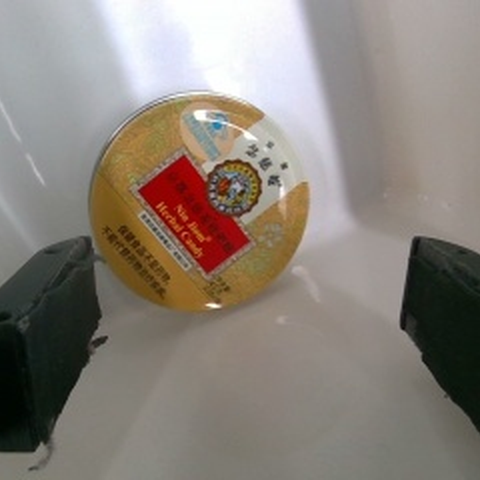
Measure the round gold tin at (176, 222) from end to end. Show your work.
True size ≈ 6.7 cm
Endpoints: (121, 278), (273, 126)
Size in pixels = √((273 - 121)² + (278 - 126)²) = 215 px
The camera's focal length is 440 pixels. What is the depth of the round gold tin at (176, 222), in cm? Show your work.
Distance = focal length · true size / size in pixels = 440 · 6.7 / 215 = 13.7 cm
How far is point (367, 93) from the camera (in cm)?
15.9
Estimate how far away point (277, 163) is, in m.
0.134
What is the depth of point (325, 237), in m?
0.172
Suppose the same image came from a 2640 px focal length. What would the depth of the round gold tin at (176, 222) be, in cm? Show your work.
Distance = focal length · true size / size in pixels = 2640 · 6.7 / 215 = 82.3 cm
